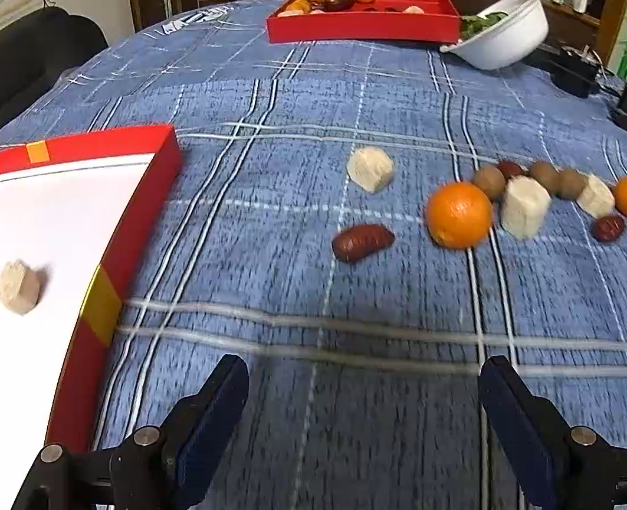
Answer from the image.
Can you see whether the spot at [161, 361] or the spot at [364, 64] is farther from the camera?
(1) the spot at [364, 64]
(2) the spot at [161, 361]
(1) the spot at [364, 64]
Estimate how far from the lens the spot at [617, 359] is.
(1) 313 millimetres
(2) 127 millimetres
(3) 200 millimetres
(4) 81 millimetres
(2) 127 millimetres
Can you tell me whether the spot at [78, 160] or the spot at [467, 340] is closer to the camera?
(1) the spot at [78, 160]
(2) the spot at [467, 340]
(2) the spot at [467, 340]
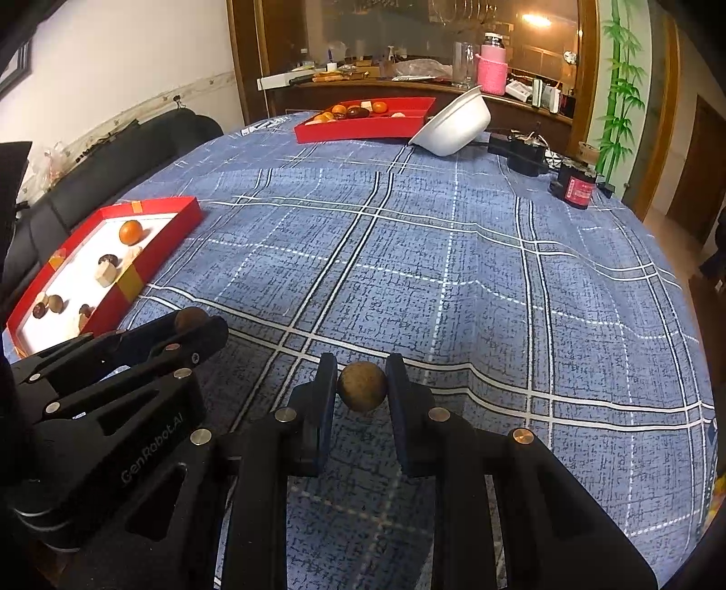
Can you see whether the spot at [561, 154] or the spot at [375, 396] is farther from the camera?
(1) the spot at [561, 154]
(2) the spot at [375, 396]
(1) the spot at [561, 154]
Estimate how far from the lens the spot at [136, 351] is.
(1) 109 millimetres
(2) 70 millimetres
(1) 109 millimetres
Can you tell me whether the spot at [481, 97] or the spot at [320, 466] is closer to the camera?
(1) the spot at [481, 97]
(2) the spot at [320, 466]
(2) the spot at [320, 466]
